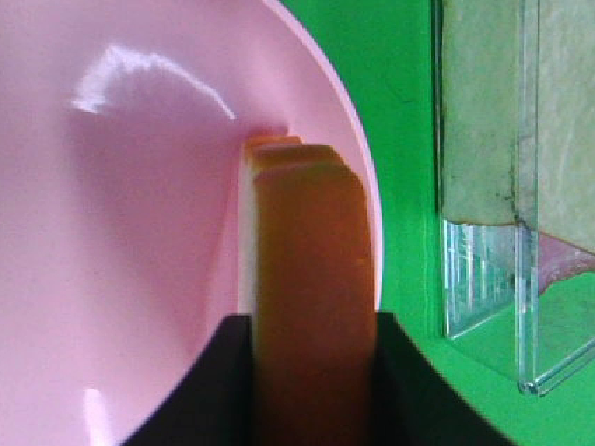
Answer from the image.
depth at the bread slice near (308, 239) = 3.8 inches
lens-to-plate near (27, 155) distance = 7.1 inches
the spot at (28, 153) vs the spot at (345, 415) closest = The spot at (345, 415)
deeper object, the spot at (24, 354) vs the spot at (378, 136) = The spot at (378, 136)
